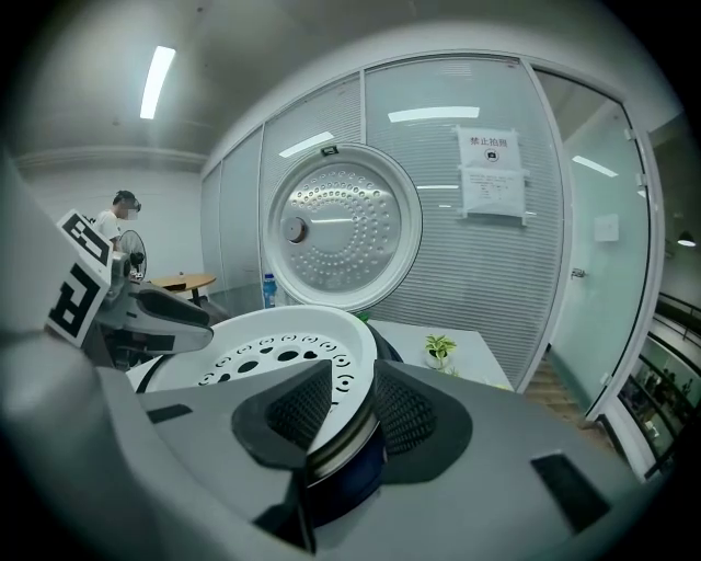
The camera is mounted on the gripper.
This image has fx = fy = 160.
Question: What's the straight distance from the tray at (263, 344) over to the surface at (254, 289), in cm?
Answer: 172.1 cm

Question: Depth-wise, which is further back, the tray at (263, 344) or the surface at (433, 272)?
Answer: The surface at (433, 272)

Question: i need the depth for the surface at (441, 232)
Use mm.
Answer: 747 mm

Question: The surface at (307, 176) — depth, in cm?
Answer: 25.0 cm

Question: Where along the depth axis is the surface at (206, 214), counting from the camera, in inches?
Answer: 84.7 in

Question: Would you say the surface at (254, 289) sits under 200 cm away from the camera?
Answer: Yes

